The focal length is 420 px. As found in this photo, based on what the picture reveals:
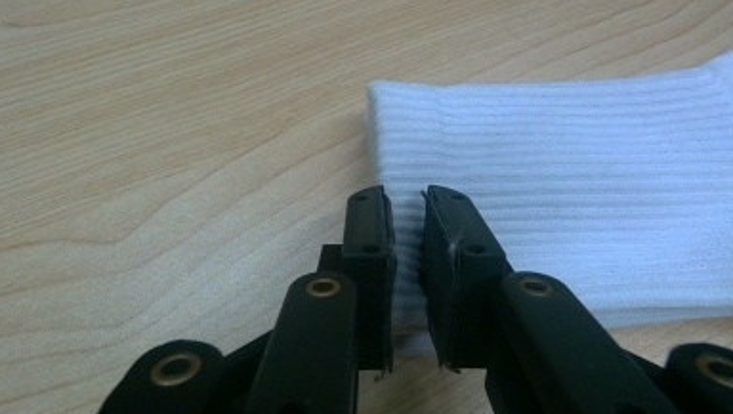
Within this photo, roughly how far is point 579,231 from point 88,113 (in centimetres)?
15.9

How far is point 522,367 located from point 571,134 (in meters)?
0.080

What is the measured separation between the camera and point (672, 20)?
6.14 inches

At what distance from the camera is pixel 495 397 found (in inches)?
2.88

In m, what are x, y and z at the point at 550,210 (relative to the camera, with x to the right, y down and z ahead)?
(0.046, 0.001, 0.104)

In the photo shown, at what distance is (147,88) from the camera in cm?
14.7

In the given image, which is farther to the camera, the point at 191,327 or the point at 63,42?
the point at 63,42

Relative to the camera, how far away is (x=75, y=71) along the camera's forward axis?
0.151 m

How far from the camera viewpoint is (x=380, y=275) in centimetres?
7.3

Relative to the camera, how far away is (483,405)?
101mm

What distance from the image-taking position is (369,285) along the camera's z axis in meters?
0.073

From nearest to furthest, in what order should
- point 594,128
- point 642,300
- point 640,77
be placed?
point 642,300 < point 594,128 < point 640,77

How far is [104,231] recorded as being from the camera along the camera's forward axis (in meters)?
0.124

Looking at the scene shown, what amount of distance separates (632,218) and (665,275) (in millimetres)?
15

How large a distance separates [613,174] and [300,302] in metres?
0.090

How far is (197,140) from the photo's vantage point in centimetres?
13.7

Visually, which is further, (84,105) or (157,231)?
(84,105)

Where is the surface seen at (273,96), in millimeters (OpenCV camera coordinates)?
(-32, -38, 144)

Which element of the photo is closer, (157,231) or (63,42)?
(157,231)

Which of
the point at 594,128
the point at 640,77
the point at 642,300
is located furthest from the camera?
the point at 640,77

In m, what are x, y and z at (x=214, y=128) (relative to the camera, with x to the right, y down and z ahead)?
(-0.051, -0.026, 0.139)

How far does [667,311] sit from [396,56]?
4.47 inches

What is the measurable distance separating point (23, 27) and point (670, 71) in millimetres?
242
